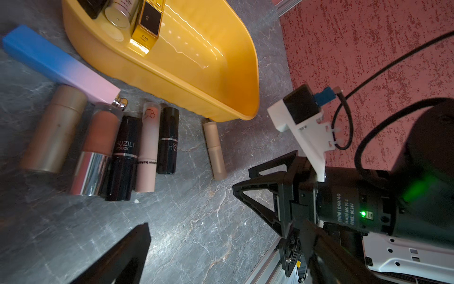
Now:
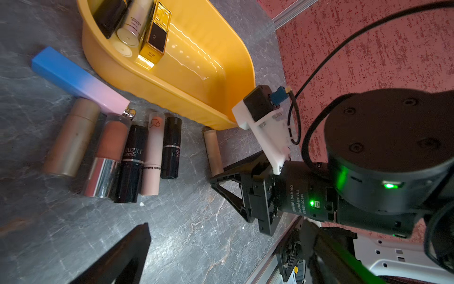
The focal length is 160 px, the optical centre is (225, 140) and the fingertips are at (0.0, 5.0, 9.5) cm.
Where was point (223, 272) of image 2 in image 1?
[224, 269]
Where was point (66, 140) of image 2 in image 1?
[47, 133]
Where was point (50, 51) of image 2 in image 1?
[26, 30]
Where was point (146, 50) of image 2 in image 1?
[138, 33]
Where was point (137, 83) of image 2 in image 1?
[129, 70]
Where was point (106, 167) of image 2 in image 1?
[95, 162]
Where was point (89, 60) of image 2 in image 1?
[74, 43]
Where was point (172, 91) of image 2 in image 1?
[170, 79]
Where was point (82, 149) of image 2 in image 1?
[66, 143]
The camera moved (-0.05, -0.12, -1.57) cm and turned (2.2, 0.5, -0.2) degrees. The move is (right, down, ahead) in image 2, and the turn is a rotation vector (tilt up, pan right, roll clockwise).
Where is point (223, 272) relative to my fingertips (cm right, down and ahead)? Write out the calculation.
In image 1: (224, 269)
Lens distortion: small
Without the rotation = (224, 269) rotated by (-2.2, -0.5, 0.2) degrees = (222, 279)
Parallax in y = 279 - 272 = 7 px, too small to triangulate
Estimated depth: about 24.9 cm
Right of the camera: about -0.3 cm
Down from the camera: about 19.2 cm
From the fingertips = (right, down, depth) - fingertips = (-0.3, 19.2, 24.9) - (0.0, 5.0, 9.5) = (-0.3, 14.2, 15.4) cm
Between the fingers? no
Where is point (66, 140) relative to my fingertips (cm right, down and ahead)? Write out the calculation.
In image 1: (47, 133)
Lens distortion: small
Without the rotation = (47, 133) rotated by (-2.2, -0.5, 0.2) degrees = (44, 138)
Parallax in x = 44 - 66 = -22 px
Pixels from centre = 44 - 225 = -181 px
Depth = (focal length * move right - pixels from centre * move ahead) / parallax = (160 * (-0.05) - (-181) * (-1.57)) / (-22) = (-8 - 284.17) / (-22) = -292.17 / (-22) = 13.3 cm
Right of the camera = (x - centre x) * depth / focal length = (66 - 225) * 13.3 / 160 = -13.2 cm
Down from the camera = (y - centre y) * depth / focal length = (140 - 140) * 13.3 / 160 = 0.0 cm
From the fingertips = (right, down, depth) - fingertips = (-13.2, 0.0, 13.3) - (0.0, 5.0, 9.5) = (-13.2, -5.0, 3.8) cm
Between the fingers? no
